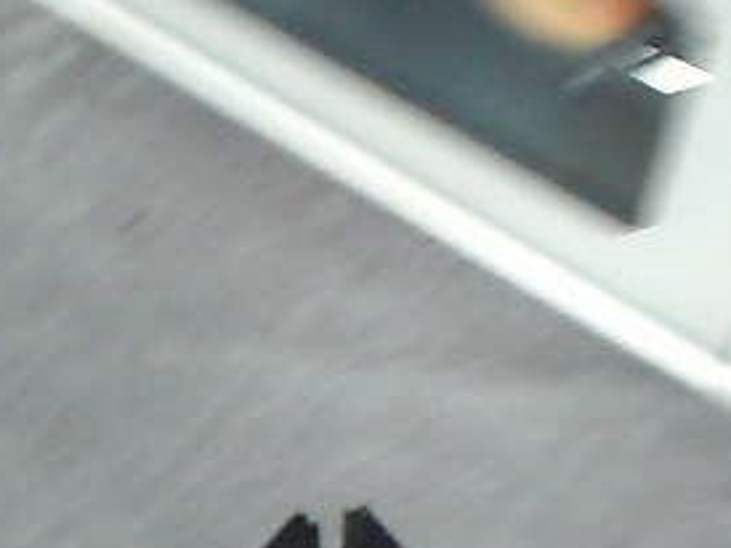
Query: How far into the scene is point (296, 384), counting from the camera? No need to be exact. Reply in plain English.
Result: The depth is 372 millimeters.
Query: What's the range from the camera to point (354, 230)? No need to be exact. Reply in plain English.
Result: About 399 millimeters.
Query: Report the depth value at point (652, 256). No need to be exact. Reply in plain English.
Result: Estimated at 309 millimeters.
Query: Please give distance of point (652, 256) from point (530, 296). No need to be exact. Reply in plain English.
Result: The distance is about 77 millimeters.
